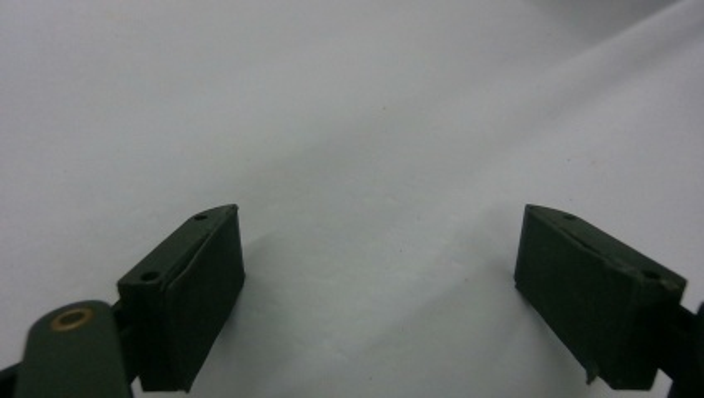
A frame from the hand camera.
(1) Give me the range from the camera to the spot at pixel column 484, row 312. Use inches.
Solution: approximately 4.1in
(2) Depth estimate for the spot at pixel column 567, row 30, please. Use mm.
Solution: approximately 167mm
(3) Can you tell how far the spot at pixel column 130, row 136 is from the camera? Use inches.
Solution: approximately 5.1in
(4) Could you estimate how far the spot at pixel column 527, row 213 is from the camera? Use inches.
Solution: approximately 3.5in
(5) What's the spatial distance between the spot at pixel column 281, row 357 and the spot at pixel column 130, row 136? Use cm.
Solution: approximately 9.6cm
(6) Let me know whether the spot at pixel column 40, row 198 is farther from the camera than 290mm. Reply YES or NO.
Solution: NO
